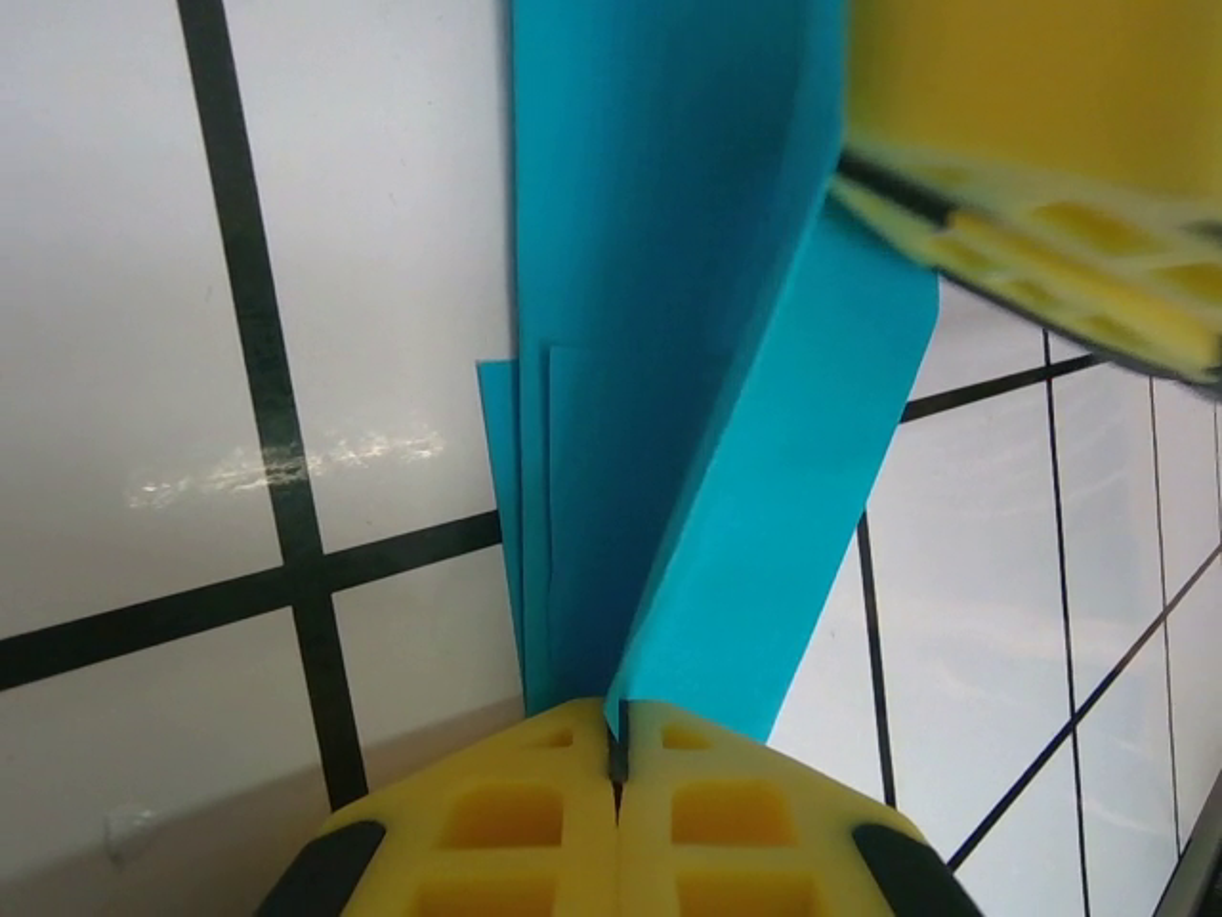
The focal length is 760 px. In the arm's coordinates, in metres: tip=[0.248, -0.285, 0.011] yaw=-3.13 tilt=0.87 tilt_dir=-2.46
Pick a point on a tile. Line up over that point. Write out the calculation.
Tile: at (371, 96)
Where the gripper would land: (593, 729)
Offset right in the picture ≈ -0.031 m
Offset up in the picture ≈ 0.071 m
Picture right, in the arm's axes = (cos(yaw), sin(yaw)) = (cos(-3.13), sin(-3.13)) = (-1.000, -0.012)
Picture up, in the arm's axes = (-sin(yaw), cos(yaw)) = (0.012, -1.000)
Move = offset right × picture right + offset up × picture up = -0.031 × (-1.000, -0.012) + 0.071 × (0.012, -1.000) = (0.032, -0.071) m
Goal = tip + move = (0.248, -0.285) + (0.032, -0.071) = (0.280, -0.356) m
Distance to move = √(0.032² + (-0.071)²) = 0.078 m
Lined up before moving (within 0.02 m)? 0.078 ≥ 0.02, so no
